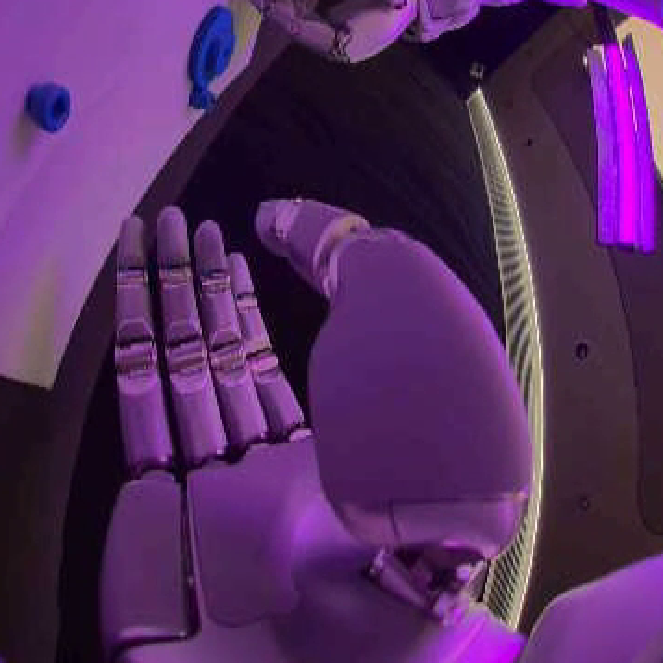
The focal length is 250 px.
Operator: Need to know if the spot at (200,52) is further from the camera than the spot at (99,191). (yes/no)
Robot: yes
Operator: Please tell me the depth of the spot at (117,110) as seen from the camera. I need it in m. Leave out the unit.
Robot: 0.086
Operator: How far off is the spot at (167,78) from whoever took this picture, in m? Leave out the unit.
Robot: 0.117
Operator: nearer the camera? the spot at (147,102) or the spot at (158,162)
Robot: spot at (147,102)
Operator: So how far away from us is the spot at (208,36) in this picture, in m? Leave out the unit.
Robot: 0.120
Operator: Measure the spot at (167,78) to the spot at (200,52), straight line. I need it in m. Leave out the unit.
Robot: 0.033
